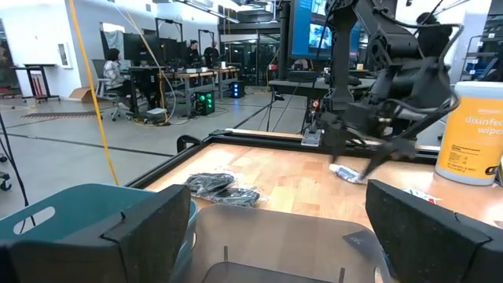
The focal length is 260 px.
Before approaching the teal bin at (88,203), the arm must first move 24.7 centimetres to the left and 14.8 centimetres down.
